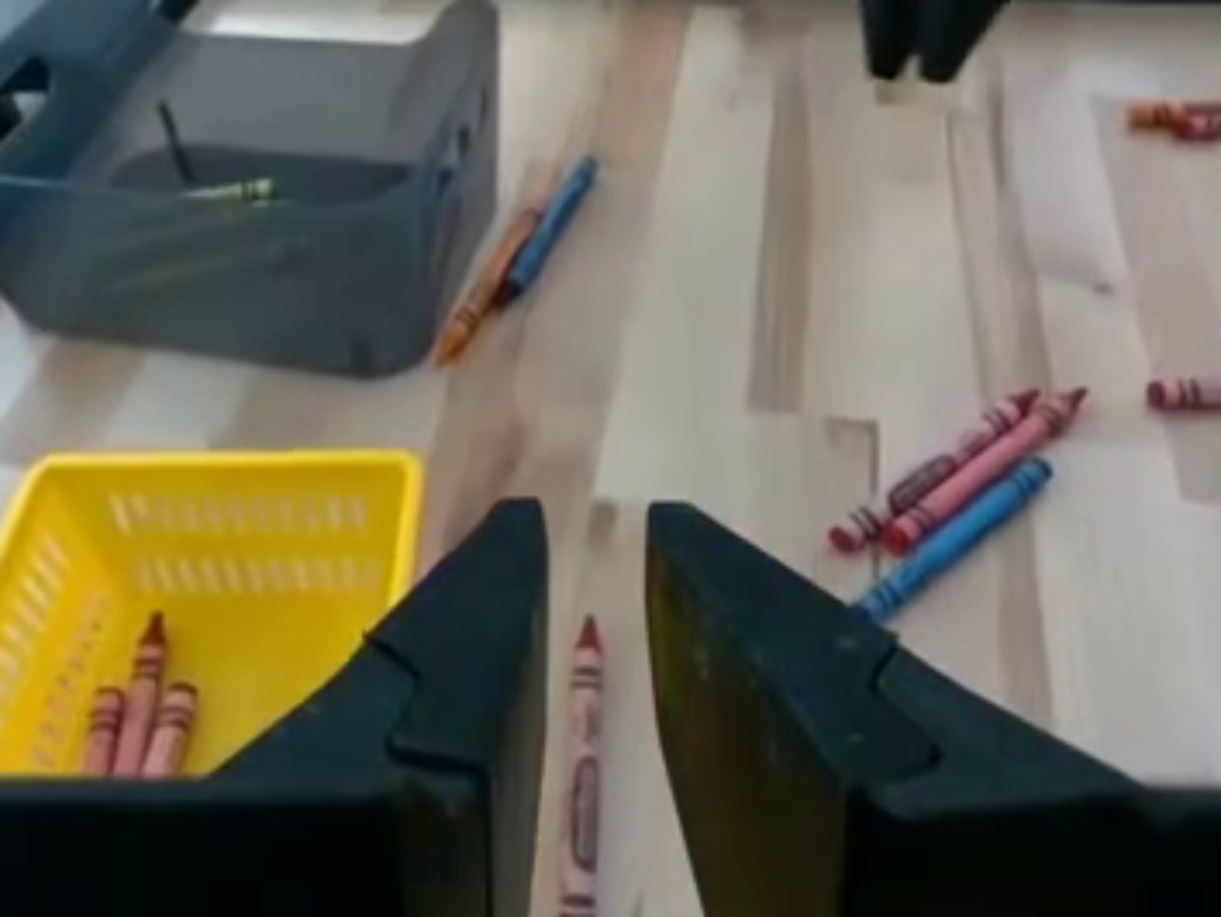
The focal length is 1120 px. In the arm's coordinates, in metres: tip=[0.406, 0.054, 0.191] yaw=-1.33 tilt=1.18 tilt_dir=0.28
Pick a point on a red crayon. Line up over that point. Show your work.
Red crayon: pixel (581, 763)
Where the gripper would land: below the picture
Gap right in the picture ≈ -0.006 m
Gap up in the picture ≈ 0.075 m
Picture right, in the arm's axes = (cos(yaw), sin(yaw)) = (cos(-1.33), sin(-1.33)) = (0.238, -0.971)
Picture up, in the arm's axes = (-sin(yaw), cos(yaw)) = (0.971, 0.238)
Move = gap right × picture right + gap up × picture up = -0.006 × (0.238, -0.971) + 0.075 × (0.971, 0.238) = (0.071, 0.024) m
Target = tip + move = (0.406, 0.054) + (0.071, 0.024) = (0.477, 0.078) m
Length of the move = √(0.071² + 0.024²) = 0.075 m
Lined up before moving (within 0.02 m)? 0.075 ≥ 0.02, so no
